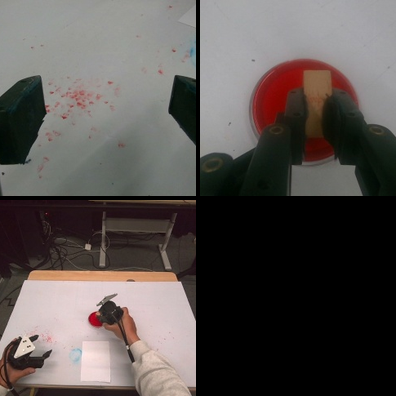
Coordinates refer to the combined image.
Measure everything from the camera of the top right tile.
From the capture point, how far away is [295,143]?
0.252 feet

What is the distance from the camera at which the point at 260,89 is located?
0.129 meters

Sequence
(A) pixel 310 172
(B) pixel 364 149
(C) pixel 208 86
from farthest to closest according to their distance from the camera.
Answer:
1. (C) pixel 208 86
2. (A) pixel 310 172
3. (B) pixel 364 149

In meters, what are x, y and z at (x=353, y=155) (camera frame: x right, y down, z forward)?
(0.025, 0.026, 0.078)

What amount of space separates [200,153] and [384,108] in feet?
0.471

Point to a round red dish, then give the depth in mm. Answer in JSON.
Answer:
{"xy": [272, 98], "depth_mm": 129}

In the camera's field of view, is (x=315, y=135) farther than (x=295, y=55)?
No

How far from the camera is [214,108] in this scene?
0.137m

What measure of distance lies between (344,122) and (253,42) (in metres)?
0.120

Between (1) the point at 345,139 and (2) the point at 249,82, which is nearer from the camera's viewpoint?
(1) the point at 345,139

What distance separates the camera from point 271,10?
17.4cm

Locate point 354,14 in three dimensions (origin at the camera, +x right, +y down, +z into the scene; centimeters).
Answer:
(5.7, -8.5, 17.7)

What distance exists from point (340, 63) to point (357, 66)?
1.5 cm

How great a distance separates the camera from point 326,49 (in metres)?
0.161

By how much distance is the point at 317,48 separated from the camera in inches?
6.32

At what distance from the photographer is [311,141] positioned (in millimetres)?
115

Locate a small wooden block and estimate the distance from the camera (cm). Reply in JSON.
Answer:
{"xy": [317, 86], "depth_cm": 9.7}

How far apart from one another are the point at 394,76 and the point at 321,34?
75 millimetres

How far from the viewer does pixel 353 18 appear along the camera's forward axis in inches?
6.90
